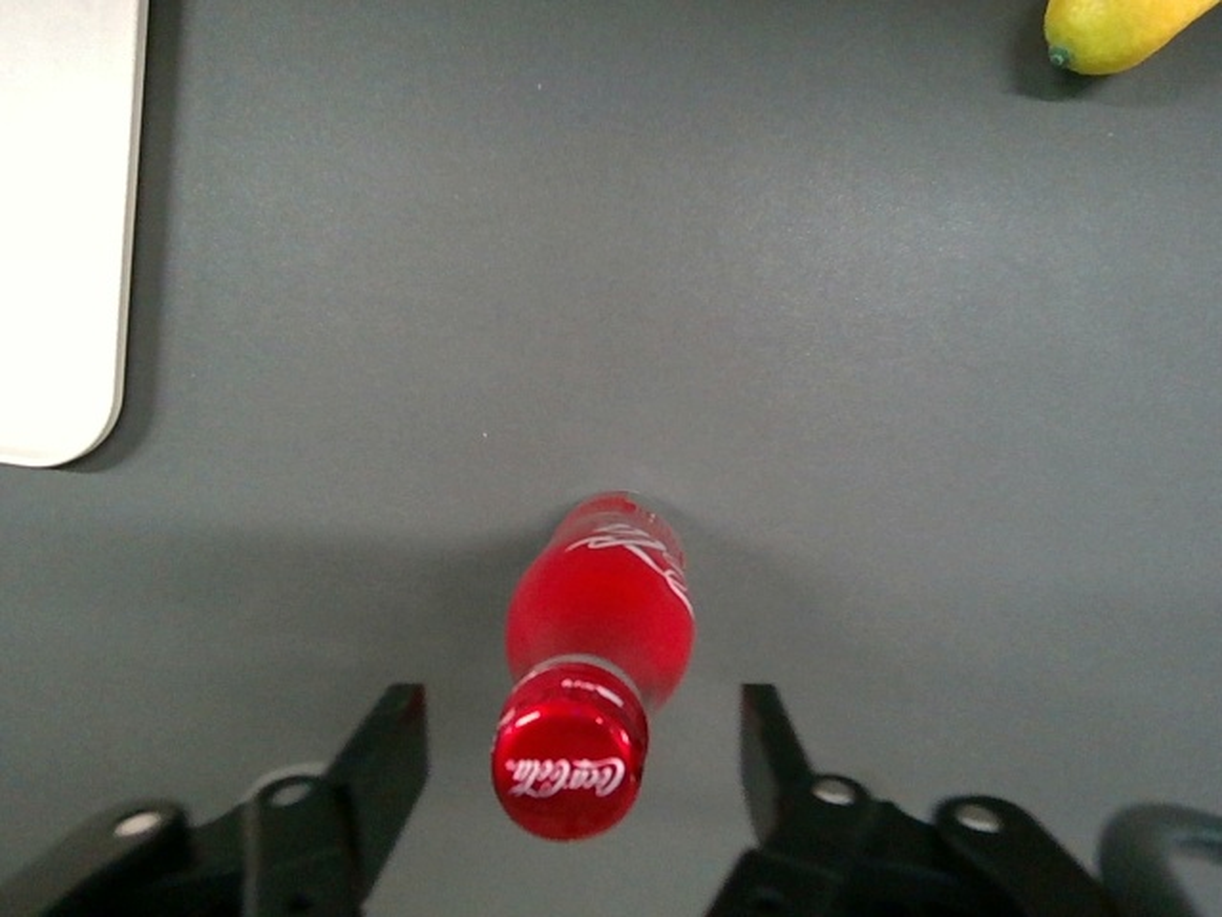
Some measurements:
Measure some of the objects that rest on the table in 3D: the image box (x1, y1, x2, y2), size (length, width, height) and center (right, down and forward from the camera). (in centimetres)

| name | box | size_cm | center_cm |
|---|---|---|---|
| red Coca-Cola bottle | [493, 493, 695, 841] | [4.7, 4.0, 18.1] | [-0.2, 3.9, 22.0] |

